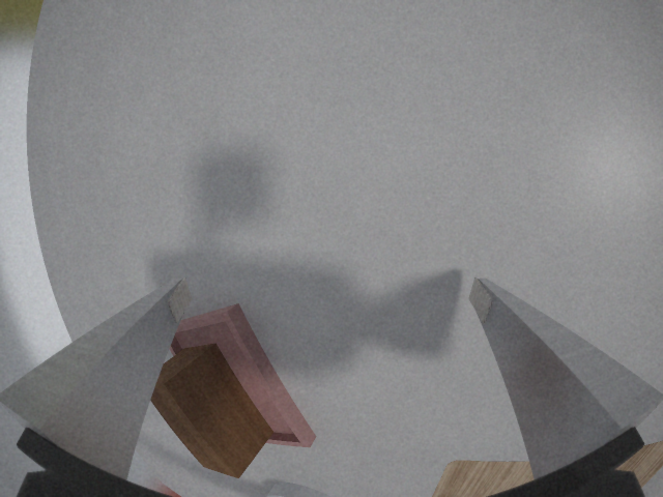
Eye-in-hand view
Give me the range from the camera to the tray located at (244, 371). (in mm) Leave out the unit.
165

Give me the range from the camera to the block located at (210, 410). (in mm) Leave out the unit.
143

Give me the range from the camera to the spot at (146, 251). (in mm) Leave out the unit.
176

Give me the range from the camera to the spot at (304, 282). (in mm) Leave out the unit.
133

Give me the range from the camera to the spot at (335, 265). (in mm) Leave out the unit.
125

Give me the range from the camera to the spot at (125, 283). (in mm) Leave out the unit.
202

